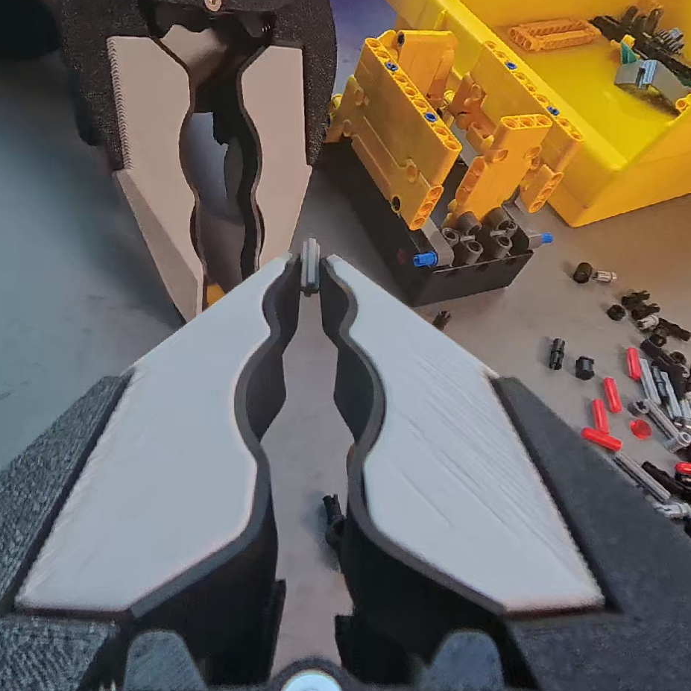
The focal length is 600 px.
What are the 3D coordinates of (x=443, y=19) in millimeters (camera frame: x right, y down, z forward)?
(54, -184, 332)

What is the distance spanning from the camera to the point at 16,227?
0.23 metres

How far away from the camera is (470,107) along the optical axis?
287 mm

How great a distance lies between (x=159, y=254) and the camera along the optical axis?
0.675ft

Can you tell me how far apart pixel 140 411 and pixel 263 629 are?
114 millimetres

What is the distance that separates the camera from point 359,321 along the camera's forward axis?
4.29 inches

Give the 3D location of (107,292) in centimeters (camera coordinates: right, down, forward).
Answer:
(-9.1, -2.1, 22.3)

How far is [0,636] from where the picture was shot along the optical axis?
0.06 metres

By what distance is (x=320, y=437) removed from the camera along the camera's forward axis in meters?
0.22

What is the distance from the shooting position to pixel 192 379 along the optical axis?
0.09 m

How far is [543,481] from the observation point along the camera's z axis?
80 millimetres

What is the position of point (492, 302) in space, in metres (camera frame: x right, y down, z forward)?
(0.067, -0.021, 0.282)

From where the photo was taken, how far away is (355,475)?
0.08m
